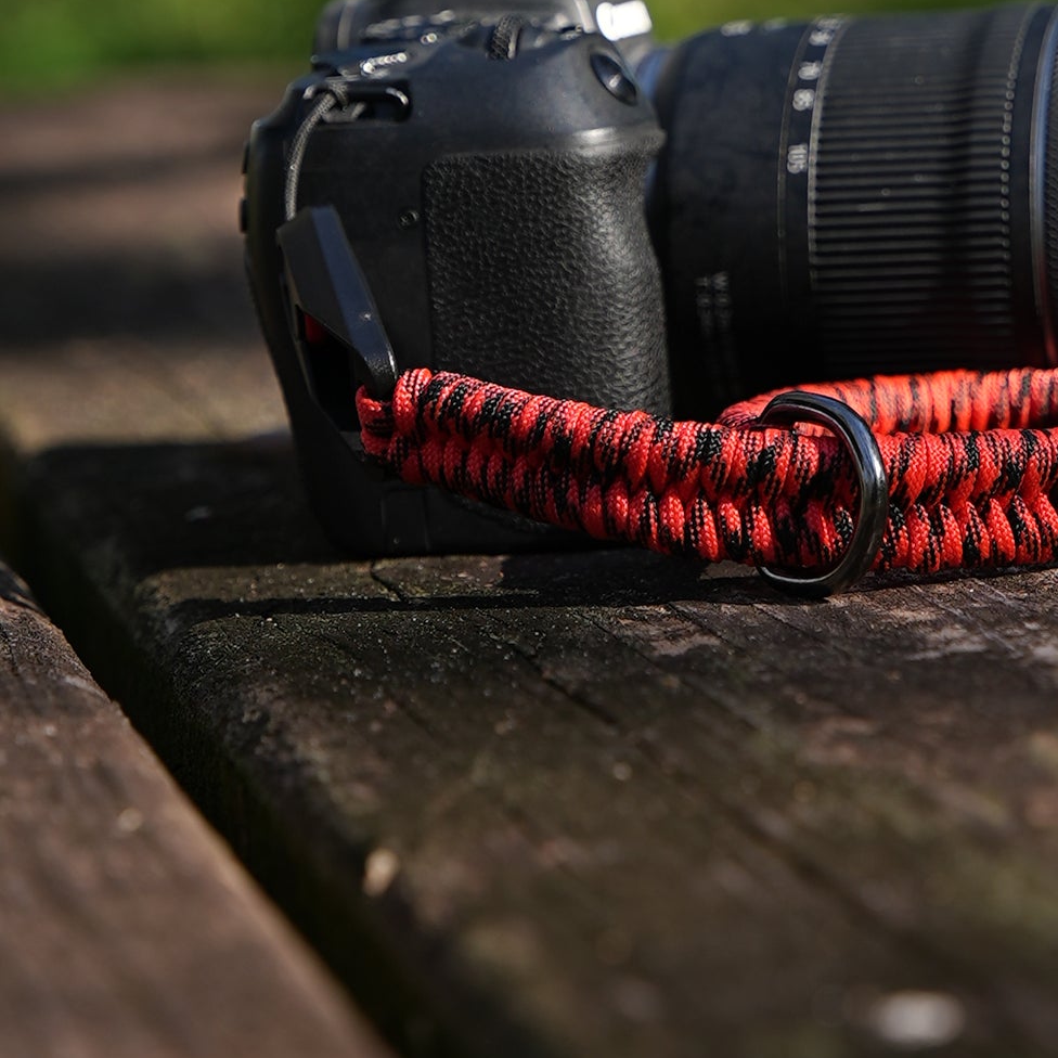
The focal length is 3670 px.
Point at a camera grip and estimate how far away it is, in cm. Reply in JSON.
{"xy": [550, 271], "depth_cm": 75.9}
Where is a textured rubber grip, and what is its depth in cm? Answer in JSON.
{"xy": [917, 192], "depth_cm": 80.7}
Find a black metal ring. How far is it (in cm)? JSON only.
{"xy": [866, 489], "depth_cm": 70.3}
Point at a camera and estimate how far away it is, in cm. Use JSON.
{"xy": [730, 208], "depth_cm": 80.6}
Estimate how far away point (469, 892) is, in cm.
60.2
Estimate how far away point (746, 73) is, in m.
0.829
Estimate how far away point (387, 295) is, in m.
0.756
